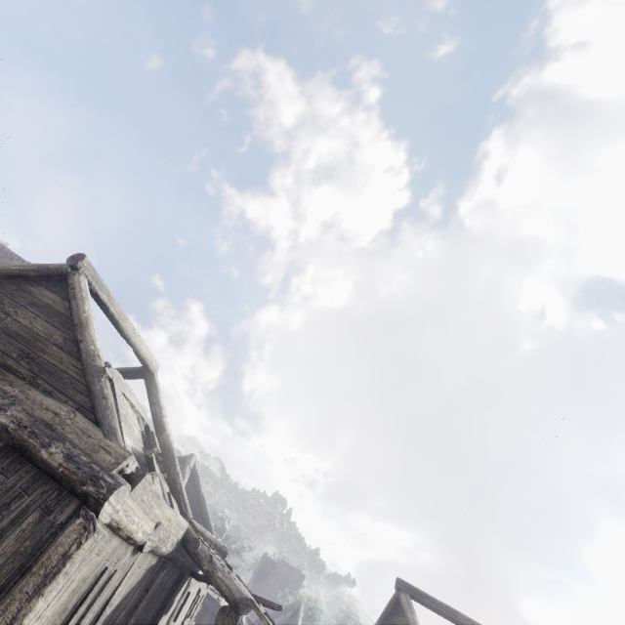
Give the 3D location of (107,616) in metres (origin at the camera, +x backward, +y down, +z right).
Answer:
(-6.26, 6.09, -4.10)

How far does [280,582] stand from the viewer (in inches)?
1692

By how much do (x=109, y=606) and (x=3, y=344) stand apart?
556 centimetres

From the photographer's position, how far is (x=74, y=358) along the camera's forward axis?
629 cm

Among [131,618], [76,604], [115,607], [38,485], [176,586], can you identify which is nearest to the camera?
[38,485]

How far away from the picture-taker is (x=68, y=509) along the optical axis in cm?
453

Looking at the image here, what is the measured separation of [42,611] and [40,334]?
486 centimetres

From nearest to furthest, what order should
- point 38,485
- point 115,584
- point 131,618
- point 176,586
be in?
point 38,485, point 115,584, point 131,618, point 176,586

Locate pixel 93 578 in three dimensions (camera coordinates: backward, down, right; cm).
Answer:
(-520, 443, -365)

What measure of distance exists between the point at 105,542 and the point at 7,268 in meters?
6.61

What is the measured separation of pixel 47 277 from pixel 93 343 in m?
2.55

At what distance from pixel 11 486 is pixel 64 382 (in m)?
1.86

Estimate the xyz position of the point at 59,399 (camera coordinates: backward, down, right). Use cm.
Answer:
(-575, 161, -466)

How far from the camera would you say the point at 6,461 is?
4.84m

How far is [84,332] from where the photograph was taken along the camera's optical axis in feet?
21.5

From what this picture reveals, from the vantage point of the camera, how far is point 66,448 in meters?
5.04

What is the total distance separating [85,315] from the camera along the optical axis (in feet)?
22.4

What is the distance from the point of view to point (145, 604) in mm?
7523

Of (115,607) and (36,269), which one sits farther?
(36,269)

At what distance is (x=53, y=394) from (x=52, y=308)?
2.27 meters

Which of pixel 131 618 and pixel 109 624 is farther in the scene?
pixel 131 618

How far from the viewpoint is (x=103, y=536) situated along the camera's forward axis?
4.50 m

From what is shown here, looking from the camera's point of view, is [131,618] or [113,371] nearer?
[113,371]
